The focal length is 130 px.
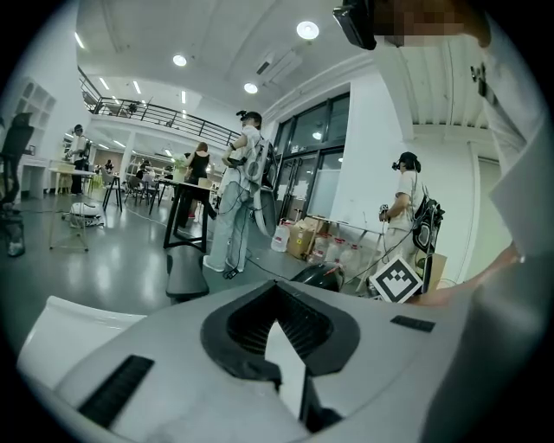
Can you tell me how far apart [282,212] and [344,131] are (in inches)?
115.06

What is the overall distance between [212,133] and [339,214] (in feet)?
19.209

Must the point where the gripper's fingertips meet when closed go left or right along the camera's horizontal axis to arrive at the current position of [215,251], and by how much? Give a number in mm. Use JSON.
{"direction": "left", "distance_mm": 569}

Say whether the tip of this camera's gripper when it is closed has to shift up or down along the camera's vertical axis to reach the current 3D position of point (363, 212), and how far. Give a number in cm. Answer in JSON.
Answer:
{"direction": "up", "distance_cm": 16.7}

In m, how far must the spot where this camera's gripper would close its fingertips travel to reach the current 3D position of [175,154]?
1.562

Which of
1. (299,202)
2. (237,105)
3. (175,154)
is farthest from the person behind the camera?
(237,105)

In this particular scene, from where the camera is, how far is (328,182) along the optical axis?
9.961 feet

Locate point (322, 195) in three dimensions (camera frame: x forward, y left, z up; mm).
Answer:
(3127, -1166, 607)

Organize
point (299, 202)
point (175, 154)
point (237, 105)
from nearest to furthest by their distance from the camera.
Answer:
point (175, 154) < point (299, 202) < point (237, 105)

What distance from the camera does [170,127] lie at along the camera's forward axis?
11.679 ft

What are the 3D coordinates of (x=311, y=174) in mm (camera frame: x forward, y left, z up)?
(3486, -994, 1264)

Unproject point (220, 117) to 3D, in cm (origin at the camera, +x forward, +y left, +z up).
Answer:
(464.6, 243.6, 451.2)

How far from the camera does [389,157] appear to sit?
1662mm

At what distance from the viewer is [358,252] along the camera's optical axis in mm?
1557

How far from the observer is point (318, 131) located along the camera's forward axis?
3474 mm

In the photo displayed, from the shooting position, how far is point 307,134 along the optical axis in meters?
3.818

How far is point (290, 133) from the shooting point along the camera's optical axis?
14.458ft

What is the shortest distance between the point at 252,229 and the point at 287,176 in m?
2.175

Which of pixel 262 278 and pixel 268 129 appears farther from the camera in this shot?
pixel 268 129

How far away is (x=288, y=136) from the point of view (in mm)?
4440

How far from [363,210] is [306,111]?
14.109 feet

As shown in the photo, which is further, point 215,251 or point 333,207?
point 333,207

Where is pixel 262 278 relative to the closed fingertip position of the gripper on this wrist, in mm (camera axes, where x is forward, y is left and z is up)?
(1193, 144, -567)

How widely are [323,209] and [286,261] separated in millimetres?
1747

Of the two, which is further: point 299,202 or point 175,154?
point 299,202

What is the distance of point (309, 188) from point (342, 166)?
113.6cm

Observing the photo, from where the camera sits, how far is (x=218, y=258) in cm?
113.9
